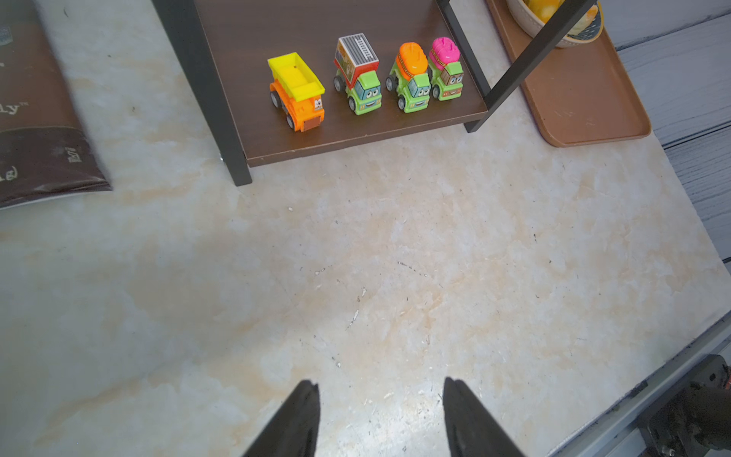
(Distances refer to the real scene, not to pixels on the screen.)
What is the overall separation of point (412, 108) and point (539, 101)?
24.5 centimetres

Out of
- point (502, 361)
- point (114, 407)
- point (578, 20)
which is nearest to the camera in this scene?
point (114, 407)

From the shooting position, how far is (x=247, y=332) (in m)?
0.209

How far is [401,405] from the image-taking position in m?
0.229

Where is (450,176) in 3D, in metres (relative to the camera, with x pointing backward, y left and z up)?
(-0.311, -0.096, 0.071)

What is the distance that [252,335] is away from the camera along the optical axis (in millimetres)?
210

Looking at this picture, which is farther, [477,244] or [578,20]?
[477,244]

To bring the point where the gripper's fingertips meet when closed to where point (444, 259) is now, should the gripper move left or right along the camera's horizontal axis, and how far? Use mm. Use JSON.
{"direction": "right", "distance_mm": 79}

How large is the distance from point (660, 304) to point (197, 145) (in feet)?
1.989

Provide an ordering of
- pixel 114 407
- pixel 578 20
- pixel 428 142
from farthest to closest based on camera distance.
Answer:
pixel 428 142 > pixel 578 20 > pixel 114 407

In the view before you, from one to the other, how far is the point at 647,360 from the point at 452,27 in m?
0.461

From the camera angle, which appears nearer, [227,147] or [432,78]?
[227,147]

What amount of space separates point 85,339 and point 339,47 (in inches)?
10.88

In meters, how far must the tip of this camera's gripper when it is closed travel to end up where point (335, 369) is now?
0.141

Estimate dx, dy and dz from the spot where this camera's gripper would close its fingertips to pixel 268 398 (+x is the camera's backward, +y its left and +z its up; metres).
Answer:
(-0.106, 0.082, -0.068)

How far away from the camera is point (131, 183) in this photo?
0.212 meters

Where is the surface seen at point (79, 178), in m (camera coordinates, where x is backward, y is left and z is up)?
(-0.190, 0.218, 0.042)

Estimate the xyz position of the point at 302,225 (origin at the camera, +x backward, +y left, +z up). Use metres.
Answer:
(-0.244, 0.067, 0.012)

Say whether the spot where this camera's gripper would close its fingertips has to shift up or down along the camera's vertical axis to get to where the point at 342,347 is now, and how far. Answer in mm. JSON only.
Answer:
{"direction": "down", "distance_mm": 40}

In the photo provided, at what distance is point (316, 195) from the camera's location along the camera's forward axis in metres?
0.256

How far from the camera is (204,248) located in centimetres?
21.6

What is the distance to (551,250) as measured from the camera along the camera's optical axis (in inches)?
12.87

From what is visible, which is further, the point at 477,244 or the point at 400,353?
the point at 477,244

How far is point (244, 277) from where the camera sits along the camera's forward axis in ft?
0.717

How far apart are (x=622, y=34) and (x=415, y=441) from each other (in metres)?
0.753

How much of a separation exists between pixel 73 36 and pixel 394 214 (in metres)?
0.325

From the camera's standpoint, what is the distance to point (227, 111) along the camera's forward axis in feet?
0.492
